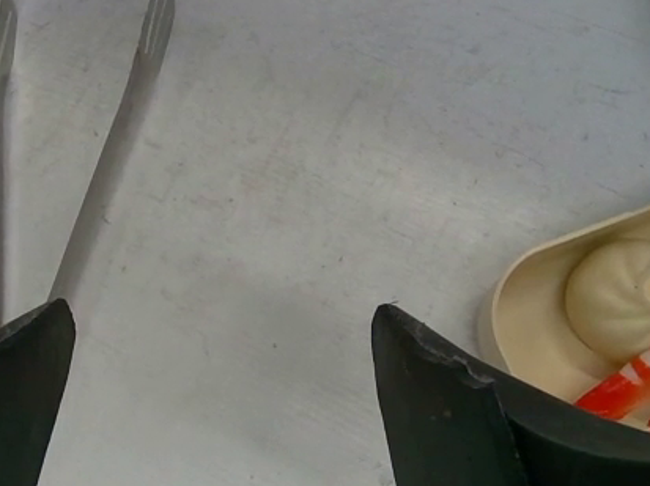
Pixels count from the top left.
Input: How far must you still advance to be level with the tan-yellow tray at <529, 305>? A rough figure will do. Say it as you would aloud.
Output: nine centimetres
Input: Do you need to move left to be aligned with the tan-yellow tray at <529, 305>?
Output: no
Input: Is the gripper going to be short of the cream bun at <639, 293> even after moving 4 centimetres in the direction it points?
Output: yes
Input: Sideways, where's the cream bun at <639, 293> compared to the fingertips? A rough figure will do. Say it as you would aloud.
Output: eighteen centimetres right
